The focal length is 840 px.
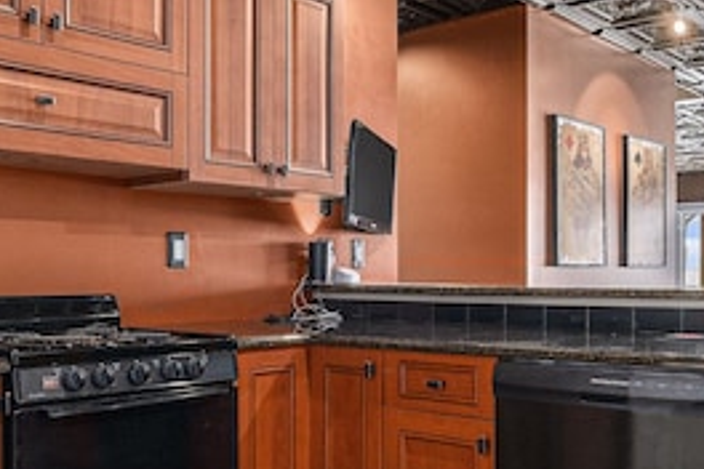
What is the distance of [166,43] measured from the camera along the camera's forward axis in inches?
105

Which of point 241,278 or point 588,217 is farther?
point 588,217

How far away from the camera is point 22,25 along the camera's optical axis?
7.69 ft

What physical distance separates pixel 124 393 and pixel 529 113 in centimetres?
315

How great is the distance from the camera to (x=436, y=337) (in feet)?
8.52

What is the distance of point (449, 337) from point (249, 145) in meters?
0.97

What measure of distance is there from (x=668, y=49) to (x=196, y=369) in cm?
450

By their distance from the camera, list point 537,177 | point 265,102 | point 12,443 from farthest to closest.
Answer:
1. point 537,177
2. point 265,102
3. point 12,443

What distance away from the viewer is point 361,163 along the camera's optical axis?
11.6 ft

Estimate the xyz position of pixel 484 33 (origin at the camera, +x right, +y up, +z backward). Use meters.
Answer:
(0.78, 1.16, -4.88)

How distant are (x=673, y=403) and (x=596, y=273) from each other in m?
3.47

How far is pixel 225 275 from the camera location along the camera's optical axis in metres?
3.30

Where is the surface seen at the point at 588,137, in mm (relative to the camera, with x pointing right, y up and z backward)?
(1474, 601, -5159)

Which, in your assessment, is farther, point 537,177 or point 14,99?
point 537,177

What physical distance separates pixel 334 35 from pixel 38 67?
4.04 feet

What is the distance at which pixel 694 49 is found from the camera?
18.4 ft

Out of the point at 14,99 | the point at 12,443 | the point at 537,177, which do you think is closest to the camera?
the point at 12,443

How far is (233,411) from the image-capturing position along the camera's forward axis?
243cm

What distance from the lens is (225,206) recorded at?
3.29m

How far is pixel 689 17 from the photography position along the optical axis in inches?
195

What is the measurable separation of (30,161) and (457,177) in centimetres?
282

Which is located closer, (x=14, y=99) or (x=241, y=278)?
(x=14, y=99)

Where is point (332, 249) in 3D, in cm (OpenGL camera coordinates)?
(-7, -6, -353)
